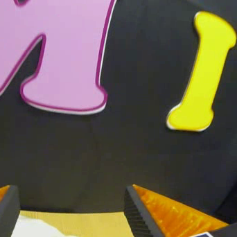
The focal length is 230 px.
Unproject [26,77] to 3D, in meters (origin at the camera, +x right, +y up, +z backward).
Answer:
(-0.150, 0.075, -0.336)

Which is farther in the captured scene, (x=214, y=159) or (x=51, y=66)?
(x=214, y=159)

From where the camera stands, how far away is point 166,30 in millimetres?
422

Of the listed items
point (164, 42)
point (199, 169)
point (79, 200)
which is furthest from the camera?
point (199, 169)

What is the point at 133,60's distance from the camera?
0.409 m

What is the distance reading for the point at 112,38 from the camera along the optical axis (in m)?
0.377

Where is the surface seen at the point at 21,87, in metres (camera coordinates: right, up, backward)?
(-0.159, 0.056, -0.337)

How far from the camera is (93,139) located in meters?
0.434

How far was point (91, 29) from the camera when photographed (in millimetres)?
345

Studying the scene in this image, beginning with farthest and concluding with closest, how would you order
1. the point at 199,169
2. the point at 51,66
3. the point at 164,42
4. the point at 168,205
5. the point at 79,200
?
the point at 199,169
the point at 79,200
the point at 164,42
the point at 51,66
the point at 168,205

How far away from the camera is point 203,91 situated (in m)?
0.508

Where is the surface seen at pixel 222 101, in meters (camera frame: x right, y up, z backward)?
(0.284, 0.043, -0.556)

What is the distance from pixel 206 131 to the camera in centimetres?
56.2

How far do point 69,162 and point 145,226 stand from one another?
1.178 ft

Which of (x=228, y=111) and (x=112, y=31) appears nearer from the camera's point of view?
(x=112, y=31)

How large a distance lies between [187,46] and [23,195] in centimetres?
52.9

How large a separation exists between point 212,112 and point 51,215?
1.648 feet

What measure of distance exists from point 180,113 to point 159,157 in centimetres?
12.8

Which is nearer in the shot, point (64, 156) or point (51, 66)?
point (51, 66)

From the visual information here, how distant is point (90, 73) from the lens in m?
0.371

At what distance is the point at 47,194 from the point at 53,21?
16.21 inches

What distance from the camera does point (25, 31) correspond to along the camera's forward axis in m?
0.301

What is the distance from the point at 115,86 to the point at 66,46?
0.413ft
